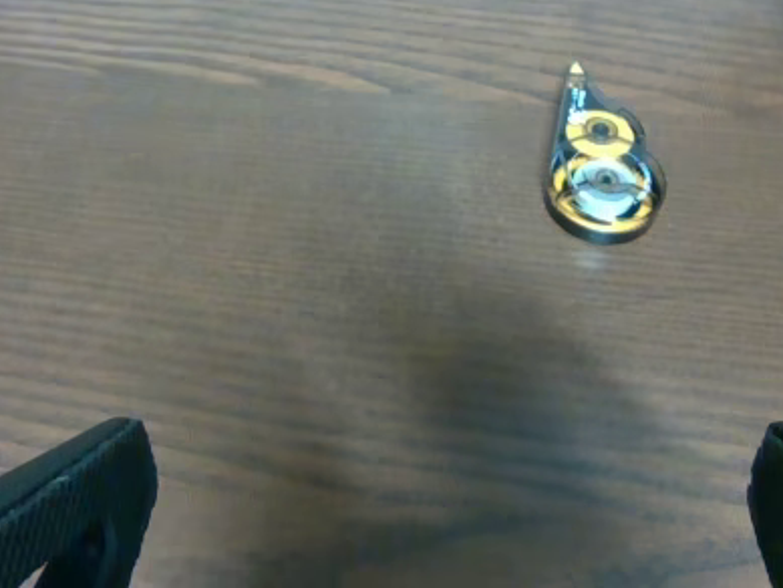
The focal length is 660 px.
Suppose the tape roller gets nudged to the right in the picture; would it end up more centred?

No.

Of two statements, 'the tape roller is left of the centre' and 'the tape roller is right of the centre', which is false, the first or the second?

The first.

